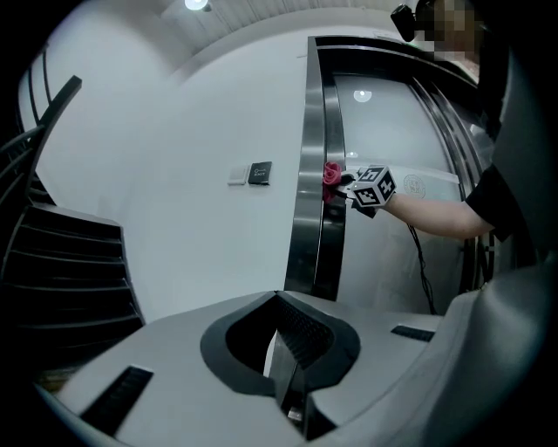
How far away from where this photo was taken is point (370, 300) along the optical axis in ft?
1.404

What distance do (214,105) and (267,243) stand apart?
1073 mm

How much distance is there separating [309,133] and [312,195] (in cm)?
23.7

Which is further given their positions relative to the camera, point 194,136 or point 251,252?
point 194,136

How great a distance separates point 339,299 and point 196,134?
121.6 cm

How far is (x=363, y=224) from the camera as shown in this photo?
19.62 inches

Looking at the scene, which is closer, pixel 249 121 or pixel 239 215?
pixel 239 215

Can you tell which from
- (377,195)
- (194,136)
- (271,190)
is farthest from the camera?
(194,136)

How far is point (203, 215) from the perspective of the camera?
53.5cm

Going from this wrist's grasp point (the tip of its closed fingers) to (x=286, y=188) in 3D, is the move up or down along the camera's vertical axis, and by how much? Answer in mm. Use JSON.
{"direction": "up", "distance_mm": 163}

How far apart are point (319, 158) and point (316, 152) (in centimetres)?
2.6

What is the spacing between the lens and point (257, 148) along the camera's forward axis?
508 millimetres

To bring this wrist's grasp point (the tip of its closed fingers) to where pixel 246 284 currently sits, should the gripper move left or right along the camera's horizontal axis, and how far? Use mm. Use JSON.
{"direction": "left", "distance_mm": 113}

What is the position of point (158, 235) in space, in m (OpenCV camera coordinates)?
(-0.750, 0.092, 0.661)

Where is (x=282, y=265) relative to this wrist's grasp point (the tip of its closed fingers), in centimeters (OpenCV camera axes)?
(0.9, 8.4, 27.7)

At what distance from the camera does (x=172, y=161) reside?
746 mm

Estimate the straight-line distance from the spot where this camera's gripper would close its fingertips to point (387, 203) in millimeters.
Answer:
324

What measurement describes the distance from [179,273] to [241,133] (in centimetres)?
75.4

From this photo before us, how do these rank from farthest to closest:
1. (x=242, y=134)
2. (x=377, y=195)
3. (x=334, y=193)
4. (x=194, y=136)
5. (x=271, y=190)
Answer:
(x=194, y=136)
(x=242, y=134)
(x=271, y=190)
(x=334, y=193)
(x=377, y=195)

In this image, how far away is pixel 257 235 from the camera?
434 millimetres

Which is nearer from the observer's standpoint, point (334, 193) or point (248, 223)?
point (334, 193)

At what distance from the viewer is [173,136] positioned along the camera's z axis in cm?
84.0

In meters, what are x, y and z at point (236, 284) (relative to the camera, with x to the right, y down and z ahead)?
(-0.142, 0.222, 0.424)

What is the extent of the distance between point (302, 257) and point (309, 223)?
0.094 m

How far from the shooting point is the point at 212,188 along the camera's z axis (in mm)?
548

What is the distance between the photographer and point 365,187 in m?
0.252

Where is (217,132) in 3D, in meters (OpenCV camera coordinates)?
(-0.338, -0.501, 0.626)
